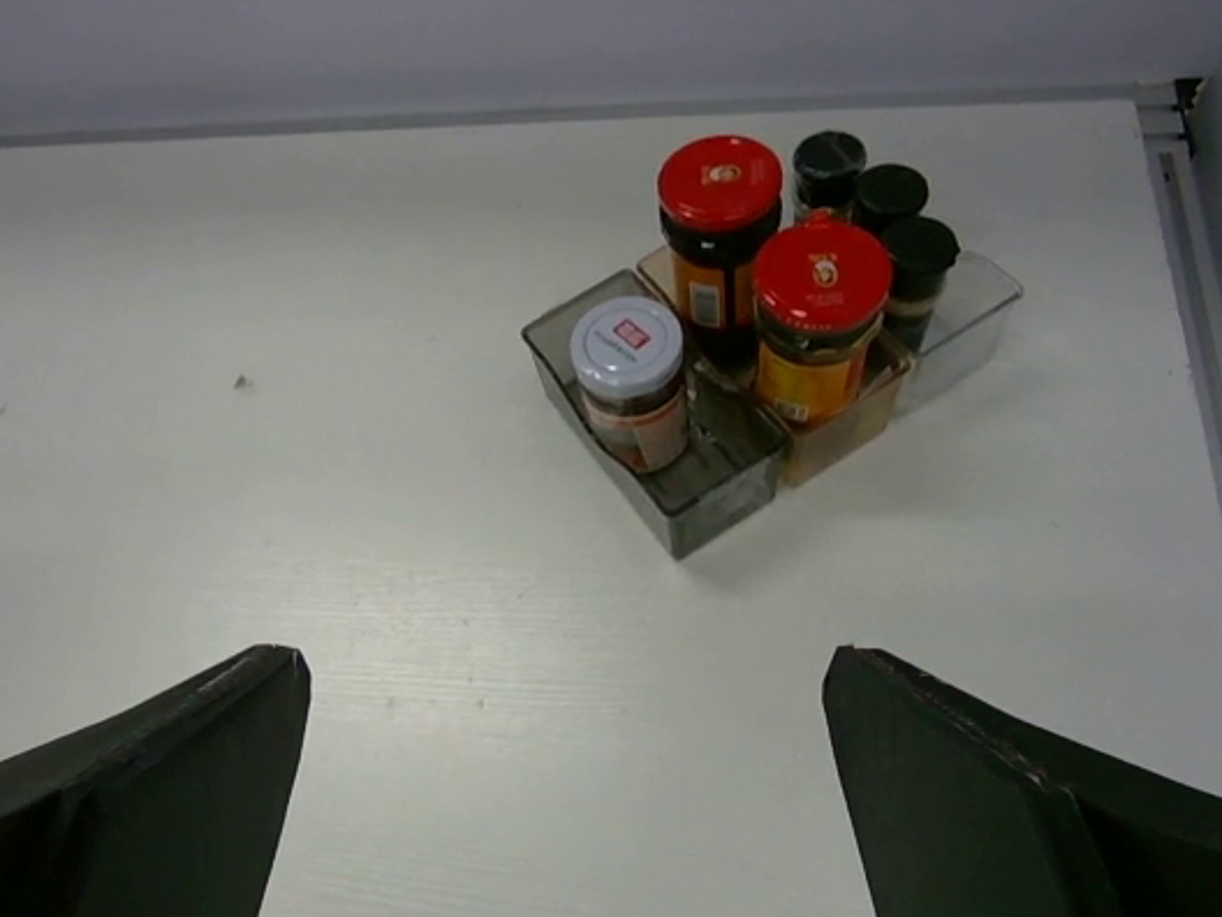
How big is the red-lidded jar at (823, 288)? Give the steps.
Actual size ≈ 10.5 cm
Edge pixels: (823, 218), (823, 417)
Apparent size = 417 - 218 = 199 px
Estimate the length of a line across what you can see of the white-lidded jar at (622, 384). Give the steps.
Actual size ≈ 5.5 cm
Edge pixels: (582, 388), (684, 380)
Apparent size = √((684 - 582)² + (388 - 380)²) = 102 px
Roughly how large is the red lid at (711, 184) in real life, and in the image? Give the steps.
Actual size ≈ 6.4 cm
Edge pixels: (658, 184), (781, 184)
Apparent size = 781 - 658 = 123 px
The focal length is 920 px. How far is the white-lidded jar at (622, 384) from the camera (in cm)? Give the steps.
Distance = focal length · actual size / apparent size = 920 · 5.5 / 102 = 49.6 cm
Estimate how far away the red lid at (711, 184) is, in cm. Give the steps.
Distance = focal length · actual size / apparent size = 920 · 6.4 / 123 = 47.9 cm
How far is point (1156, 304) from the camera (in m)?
0.560
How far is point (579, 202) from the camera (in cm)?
67.6
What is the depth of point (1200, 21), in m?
0.617
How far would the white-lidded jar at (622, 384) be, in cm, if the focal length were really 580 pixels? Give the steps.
Distance = focal length · actual size / apparent size = 580 · 5.5 / 102 = 31.3 cm
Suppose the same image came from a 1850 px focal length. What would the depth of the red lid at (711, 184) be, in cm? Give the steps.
Distance = focal length · actual size / apparent size = 1850 · 6.4 / 123 = 96.3 cm
